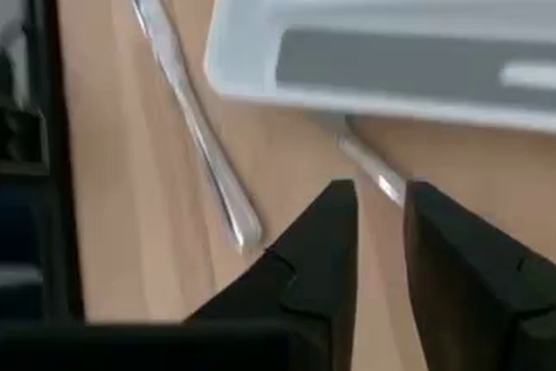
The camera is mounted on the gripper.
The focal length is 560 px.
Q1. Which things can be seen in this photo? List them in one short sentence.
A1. In view are a white and grey tray, metal utensil handles, a wood-look surface, a black object at the left edge and a dark gripper.

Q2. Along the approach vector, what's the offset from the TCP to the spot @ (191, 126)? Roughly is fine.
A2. Around 21 cm.

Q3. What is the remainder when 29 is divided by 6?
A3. The remainder is 5.

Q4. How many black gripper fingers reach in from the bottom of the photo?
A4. Two black gripper fingers reach in from the bottom.

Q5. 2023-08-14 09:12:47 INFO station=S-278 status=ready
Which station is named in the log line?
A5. Station S-278.

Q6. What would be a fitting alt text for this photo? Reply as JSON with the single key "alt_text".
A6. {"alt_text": "A robot gripper above a wooden surface with metal utensils and a white tray"}

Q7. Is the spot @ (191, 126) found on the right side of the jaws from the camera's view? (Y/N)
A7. N.

